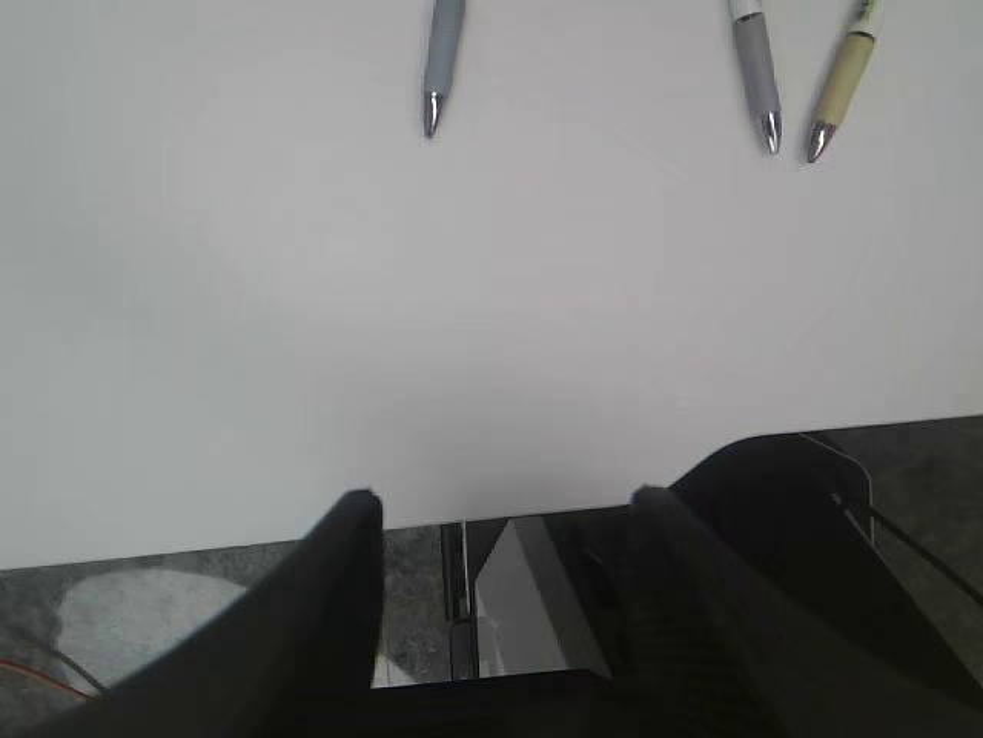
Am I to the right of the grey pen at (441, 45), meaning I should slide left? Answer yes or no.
yes
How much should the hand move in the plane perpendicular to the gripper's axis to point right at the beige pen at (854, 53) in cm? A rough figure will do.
right by 14 centimetres; up by 7 centimetres
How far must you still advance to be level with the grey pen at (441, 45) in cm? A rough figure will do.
about 22 centimetres
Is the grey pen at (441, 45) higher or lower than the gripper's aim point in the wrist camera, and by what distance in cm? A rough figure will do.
up by 8 centimetres
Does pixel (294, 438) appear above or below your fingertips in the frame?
above
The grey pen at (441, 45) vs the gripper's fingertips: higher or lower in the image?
higher
